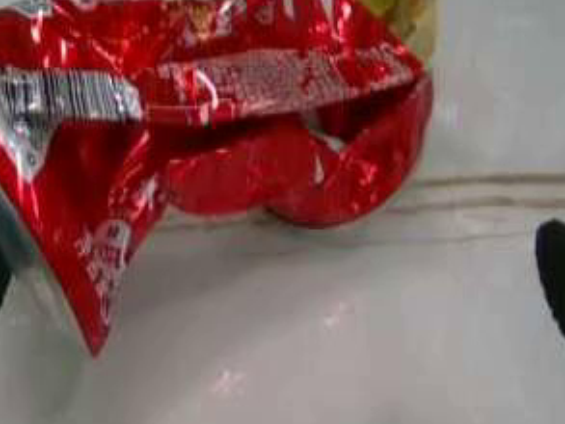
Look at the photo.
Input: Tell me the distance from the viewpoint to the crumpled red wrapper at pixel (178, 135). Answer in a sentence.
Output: It's 0.136 meters away.
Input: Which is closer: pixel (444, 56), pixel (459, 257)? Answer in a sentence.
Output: Pretty sure it's pixel (459, 257).
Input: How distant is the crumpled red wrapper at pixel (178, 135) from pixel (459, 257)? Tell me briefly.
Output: Just about 0.099 meters.
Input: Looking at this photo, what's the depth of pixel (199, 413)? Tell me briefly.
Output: 0.144 meters from the camera.
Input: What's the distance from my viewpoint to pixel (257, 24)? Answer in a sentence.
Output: The depth is 0.160 meters.
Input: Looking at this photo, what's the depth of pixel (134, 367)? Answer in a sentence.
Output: The depth is 0.149 meters.
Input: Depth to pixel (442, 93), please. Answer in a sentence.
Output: Pixel (442, 93) sits about 0.262 meters away.
